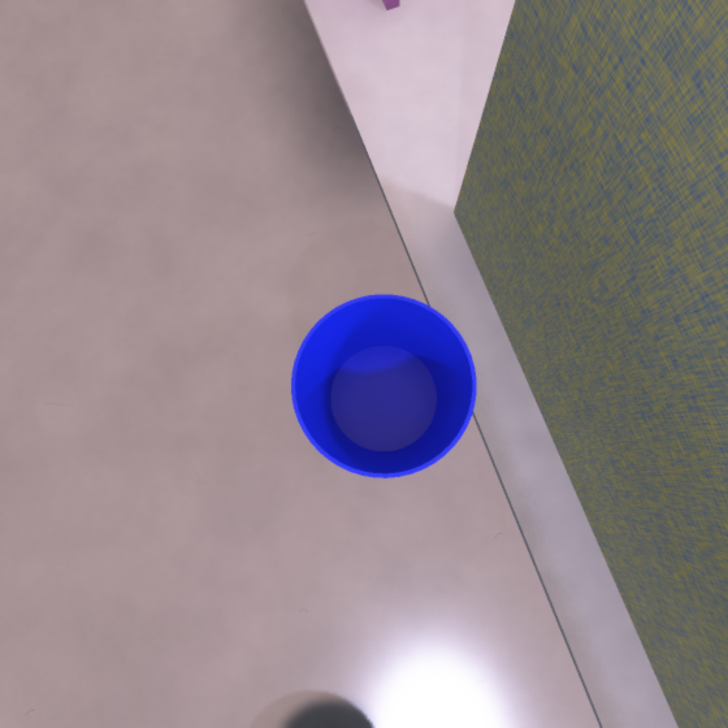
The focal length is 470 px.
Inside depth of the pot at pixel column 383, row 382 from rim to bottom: 7.3 cm
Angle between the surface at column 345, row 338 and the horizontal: 80°
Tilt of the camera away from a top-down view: 11°
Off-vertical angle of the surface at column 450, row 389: 10°
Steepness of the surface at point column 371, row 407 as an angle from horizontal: 0°
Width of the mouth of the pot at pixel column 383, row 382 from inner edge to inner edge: 9.8 cm
